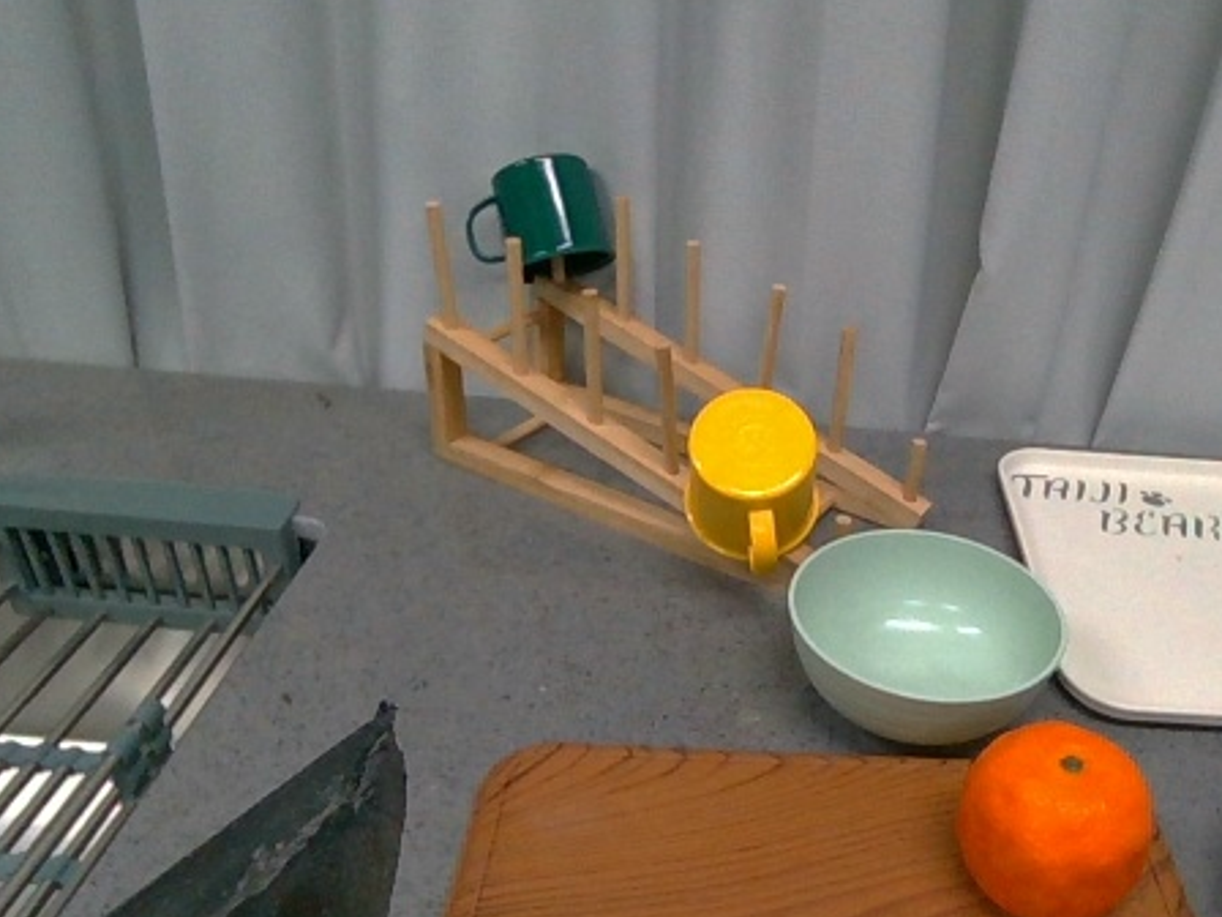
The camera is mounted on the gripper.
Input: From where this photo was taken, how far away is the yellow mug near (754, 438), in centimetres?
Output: 56.9 cm
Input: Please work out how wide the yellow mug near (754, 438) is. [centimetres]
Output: 6.5 cm
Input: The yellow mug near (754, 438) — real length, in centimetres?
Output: 9.4 cm
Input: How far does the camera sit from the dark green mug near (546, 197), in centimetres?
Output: 70.2 cm
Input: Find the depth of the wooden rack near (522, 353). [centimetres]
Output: 69.2 cm
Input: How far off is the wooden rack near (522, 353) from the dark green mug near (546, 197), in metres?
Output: 0.104 m
